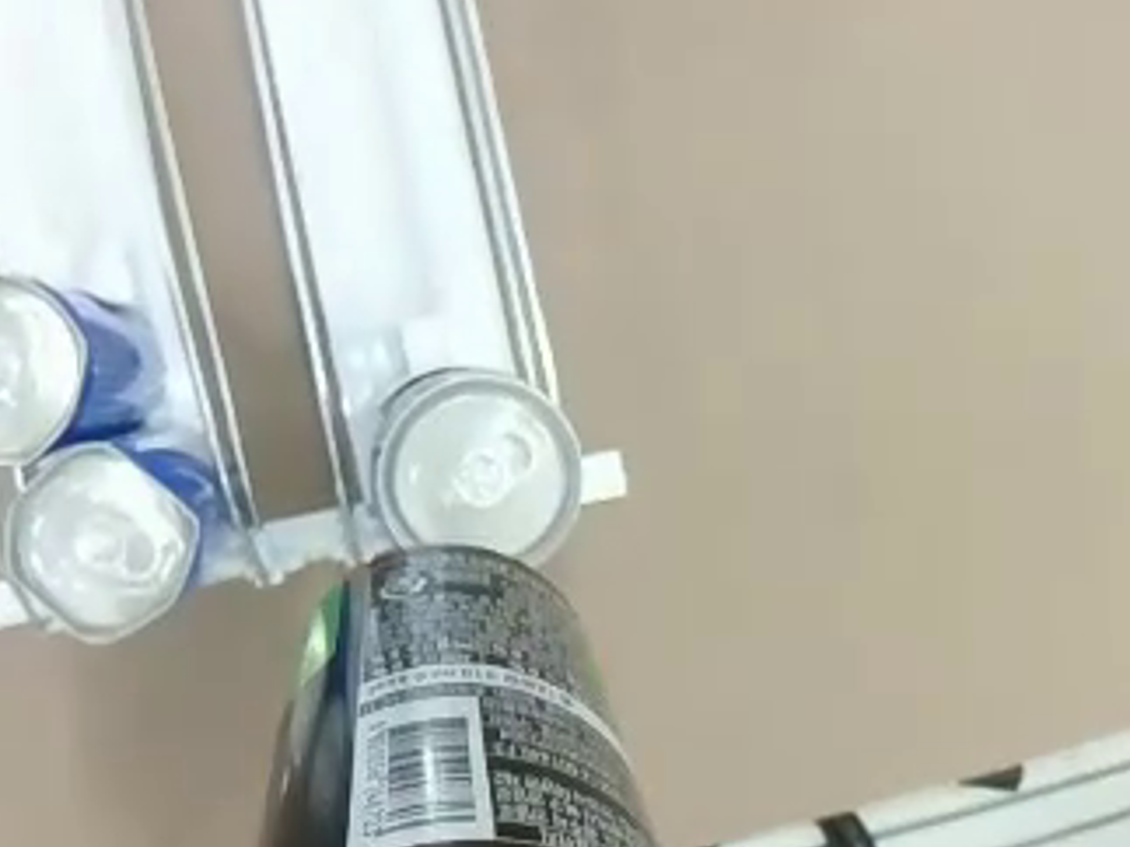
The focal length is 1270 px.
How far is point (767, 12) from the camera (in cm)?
45.8
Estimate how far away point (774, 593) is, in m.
0.488
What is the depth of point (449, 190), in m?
0.458
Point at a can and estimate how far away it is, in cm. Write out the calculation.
Location: (19, 365)
Opposite edges: (33, 281), (33, 456)
Size in pixels = 456 - 281 = 175 px
Real size ≈ 4.7 cm
Depth = focal length * real size / size in pixels = 1270 * 4.7 / 175 = 34.1 cm
